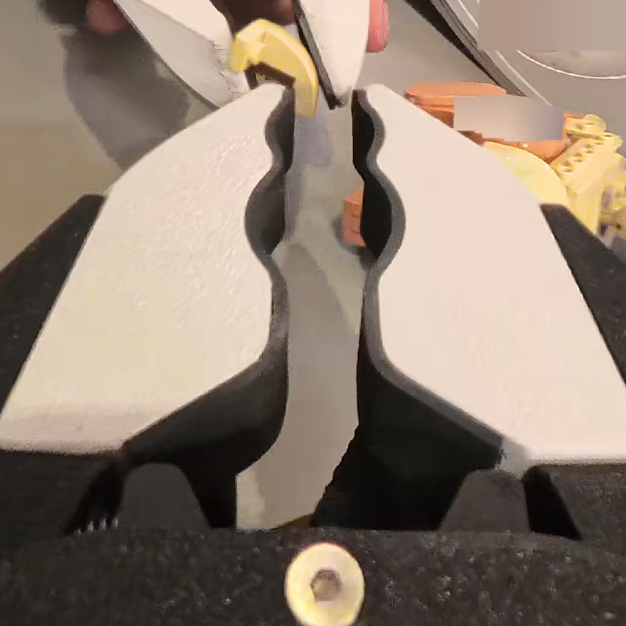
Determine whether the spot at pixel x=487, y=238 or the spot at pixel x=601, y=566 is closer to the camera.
Of the spot at pixel x=601, y=566 and the spot at pixel x=487, y=238, the one nearer the lens is the spot at pixel x=601, y=566.

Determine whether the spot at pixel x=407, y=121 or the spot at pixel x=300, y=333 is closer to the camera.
Of the spot at pixel x=300, y=333 and the spot at pixel x=407, y=121, the one nearer the lens is the spot at pixel x=407, y=121.

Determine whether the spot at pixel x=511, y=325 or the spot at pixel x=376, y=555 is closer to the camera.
Of the spot at pixel x=376, y=555 and the spot at pixel x=511, y=325, the one nearer the lens is the spot at pixel x=376, y=555.

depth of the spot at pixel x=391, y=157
Relative to the camera, the spot at pixel x=391, y=157 sits at a depth of 4.0 inches.

